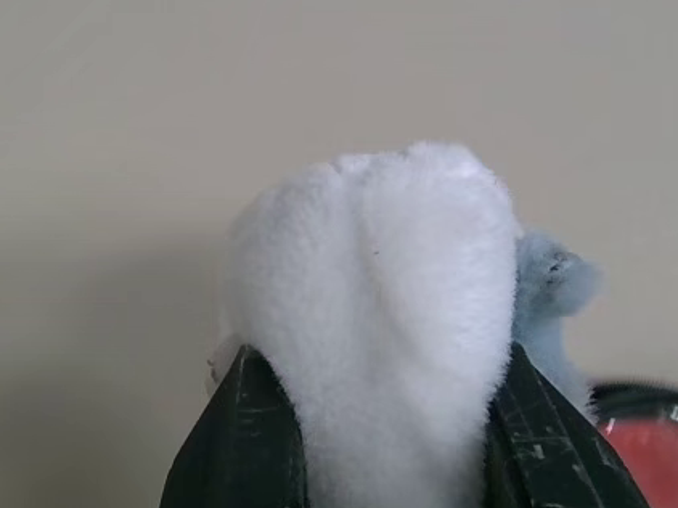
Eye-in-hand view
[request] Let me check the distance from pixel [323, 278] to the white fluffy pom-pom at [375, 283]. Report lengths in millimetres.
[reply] 6 mm.
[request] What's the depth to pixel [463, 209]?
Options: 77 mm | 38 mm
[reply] 77 mm
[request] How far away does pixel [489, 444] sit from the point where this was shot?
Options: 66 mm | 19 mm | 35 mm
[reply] 66 mm
